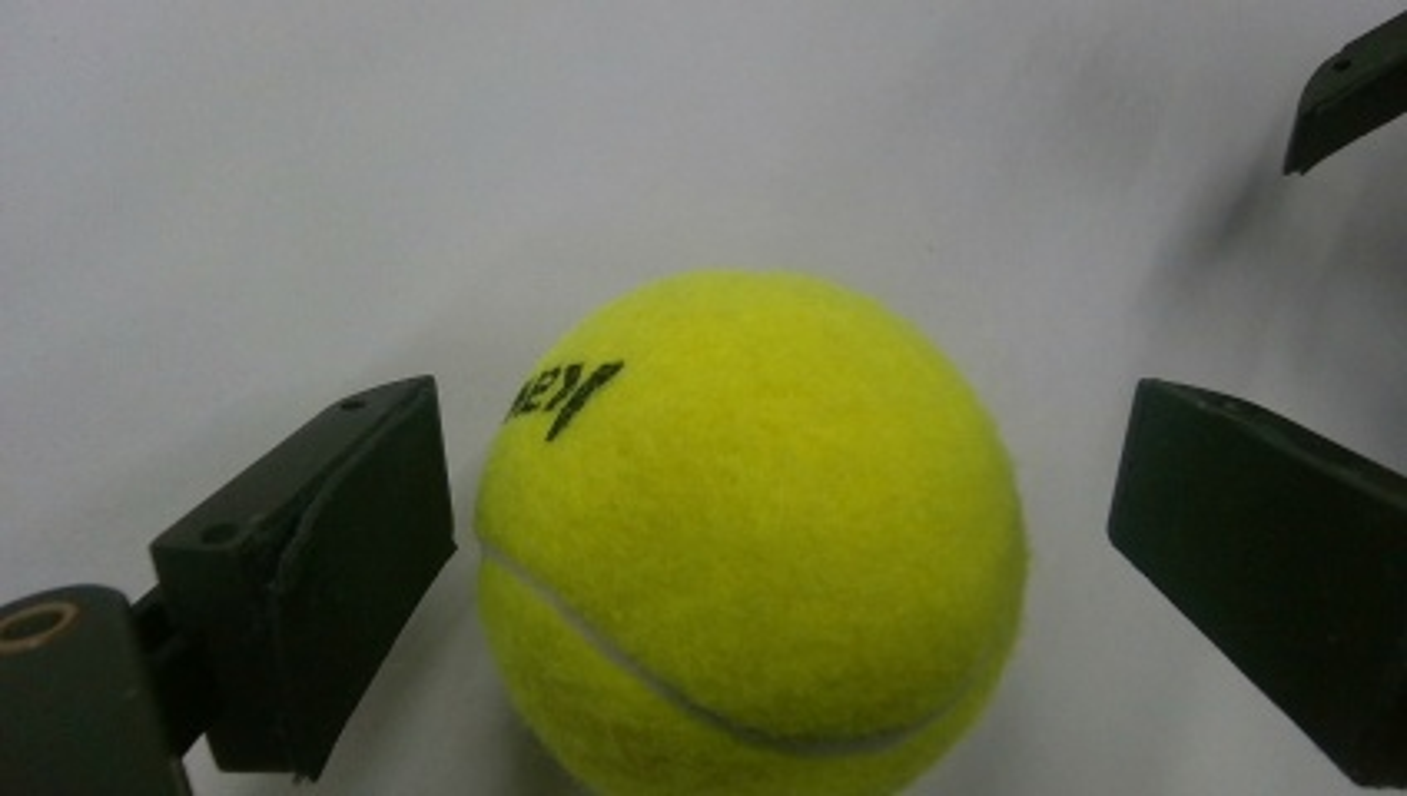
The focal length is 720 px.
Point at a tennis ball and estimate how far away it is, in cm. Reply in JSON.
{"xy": [748, 509], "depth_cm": 6.1}
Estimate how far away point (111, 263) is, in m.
0.115
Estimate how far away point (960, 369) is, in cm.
15.4
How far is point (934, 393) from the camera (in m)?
0.072
